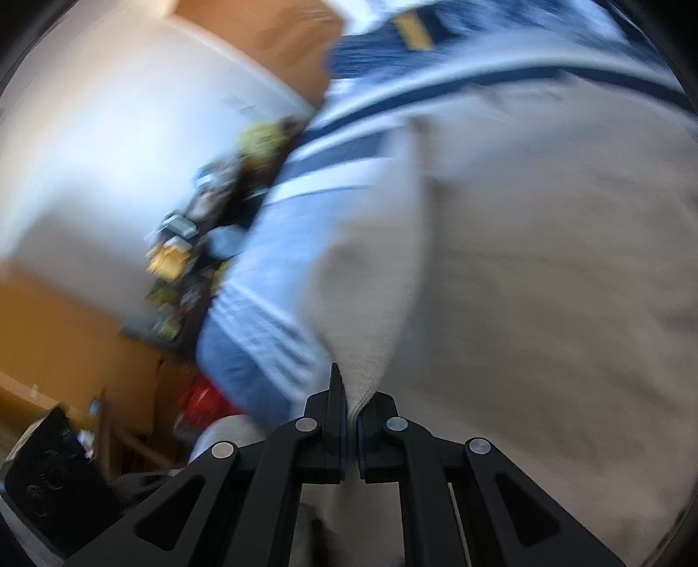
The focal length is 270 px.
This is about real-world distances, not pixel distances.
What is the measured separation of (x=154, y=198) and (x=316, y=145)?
1554mm

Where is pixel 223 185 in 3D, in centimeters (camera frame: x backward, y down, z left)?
(-136.9, -67.7, 71.3)

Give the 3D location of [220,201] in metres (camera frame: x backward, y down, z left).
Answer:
(-1.316, -0.553, 0.691)

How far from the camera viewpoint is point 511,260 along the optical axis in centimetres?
17.0

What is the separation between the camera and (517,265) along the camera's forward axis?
0.545 feet

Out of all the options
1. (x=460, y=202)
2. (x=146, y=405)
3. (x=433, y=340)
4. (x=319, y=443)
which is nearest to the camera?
(x=319, y=443)

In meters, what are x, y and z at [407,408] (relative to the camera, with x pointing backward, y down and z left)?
(-0.182, 0.079, -0.047)

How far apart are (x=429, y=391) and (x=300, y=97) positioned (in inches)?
101.25

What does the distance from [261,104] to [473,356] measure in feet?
8.118

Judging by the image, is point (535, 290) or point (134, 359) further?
point (134, 359)

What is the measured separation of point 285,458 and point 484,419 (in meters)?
0.136

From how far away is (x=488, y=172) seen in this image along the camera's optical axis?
0.212 meters

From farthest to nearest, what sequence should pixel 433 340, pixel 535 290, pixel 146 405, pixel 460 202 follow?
pixel 146 405, pixel 460 202, pixel 433 340, pixel 535 290

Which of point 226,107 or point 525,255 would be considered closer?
point 525,255

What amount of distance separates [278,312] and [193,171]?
5.935ft

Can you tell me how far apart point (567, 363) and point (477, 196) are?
0.165 meters

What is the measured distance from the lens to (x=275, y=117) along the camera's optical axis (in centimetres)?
189.4

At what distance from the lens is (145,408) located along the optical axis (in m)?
1.143

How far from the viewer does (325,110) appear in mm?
698

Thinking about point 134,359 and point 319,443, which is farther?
point 134,359

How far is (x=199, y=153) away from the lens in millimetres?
1545

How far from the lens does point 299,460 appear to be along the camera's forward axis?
2.59 inches

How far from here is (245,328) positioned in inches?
17.00
